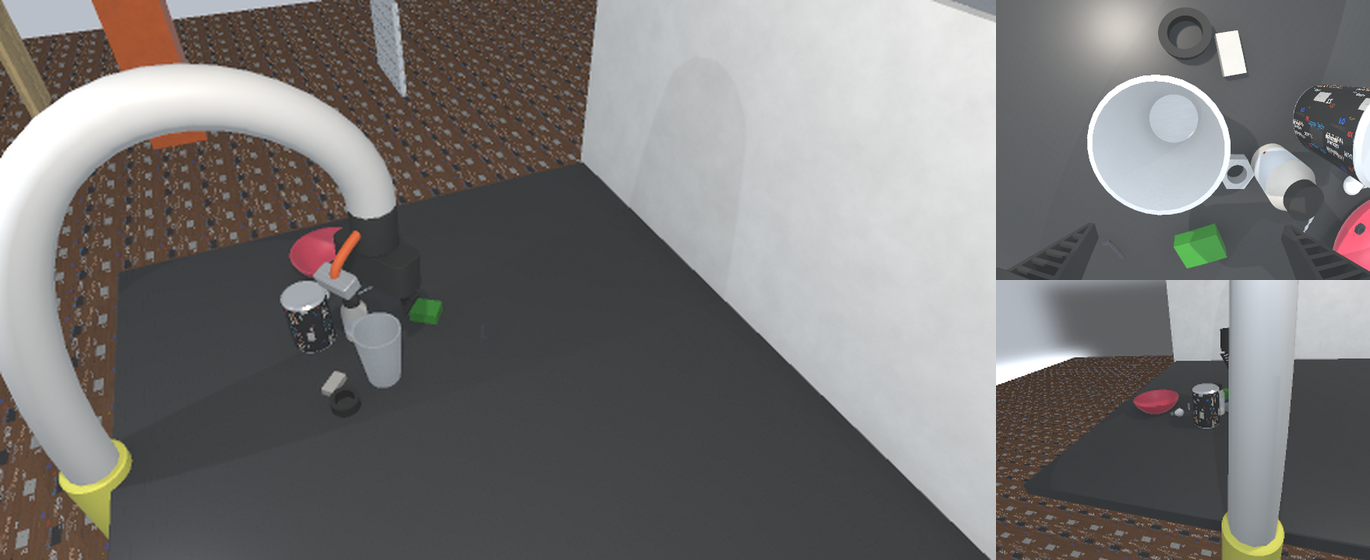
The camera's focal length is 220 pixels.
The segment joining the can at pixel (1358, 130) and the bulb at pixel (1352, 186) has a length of 5.8 in.
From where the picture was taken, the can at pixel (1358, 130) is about 4.4 in away.
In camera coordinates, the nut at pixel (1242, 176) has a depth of 8.9 in.
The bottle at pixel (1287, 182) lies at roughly 6.1 in from the camera.
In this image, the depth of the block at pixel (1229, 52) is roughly 7.6 in.
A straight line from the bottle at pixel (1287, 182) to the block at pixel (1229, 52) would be 4.9 in long.
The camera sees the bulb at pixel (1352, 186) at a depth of 8.3 in.
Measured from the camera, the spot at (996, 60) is 8.4 in away.
